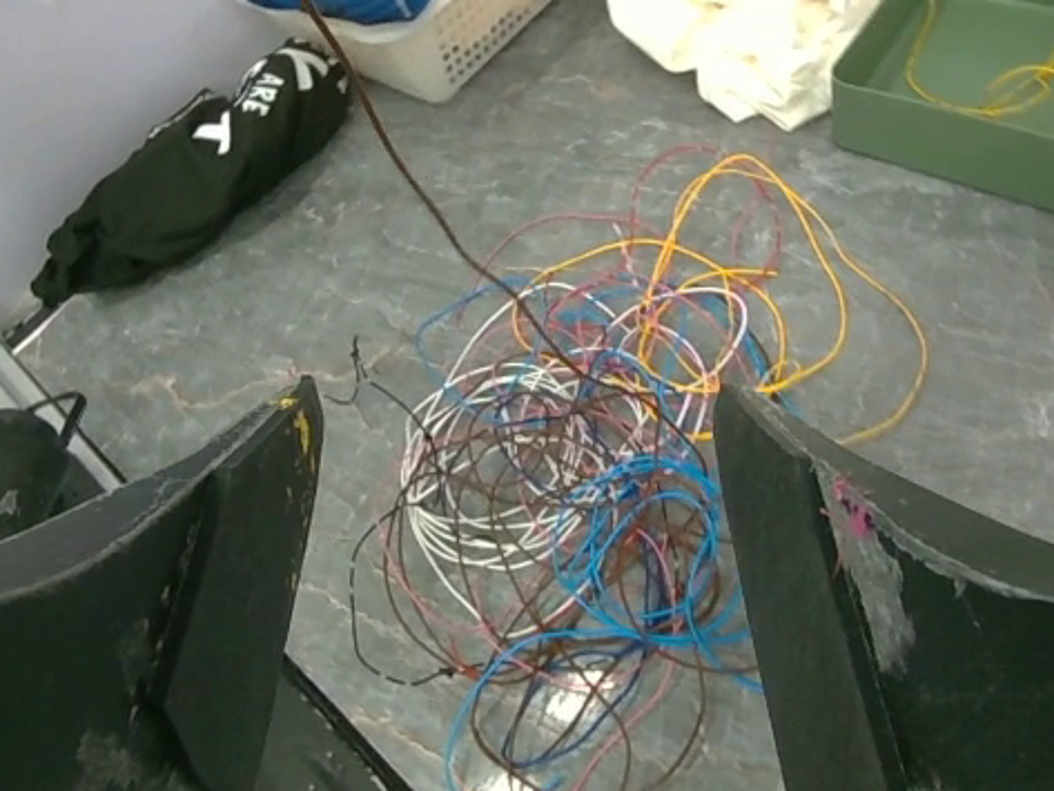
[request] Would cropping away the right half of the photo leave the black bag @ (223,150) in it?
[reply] Yes.
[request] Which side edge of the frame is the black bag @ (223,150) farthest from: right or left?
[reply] Right.
